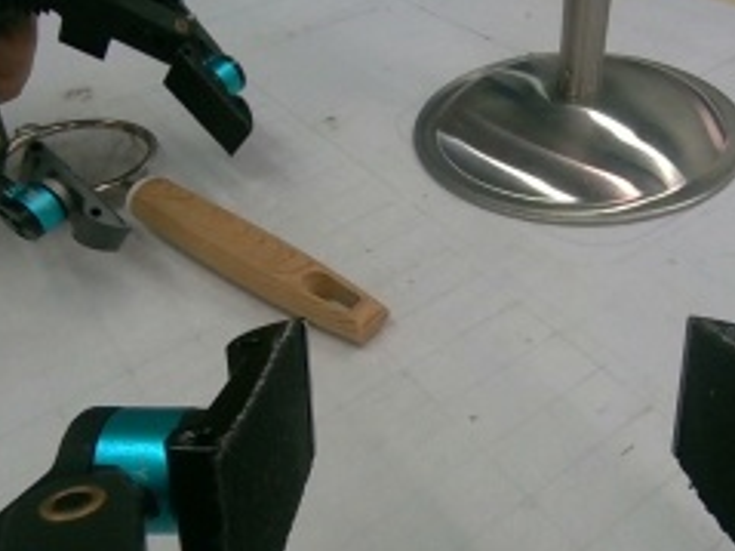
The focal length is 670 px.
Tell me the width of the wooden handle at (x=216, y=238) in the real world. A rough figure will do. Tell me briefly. To fit around the wooden handle at (x=216, y=238), the fingers should spread 2 cm.
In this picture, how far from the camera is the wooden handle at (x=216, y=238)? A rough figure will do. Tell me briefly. The z-distance from the camera to the wooden handle at (x=216, y=238) is 24 cm.
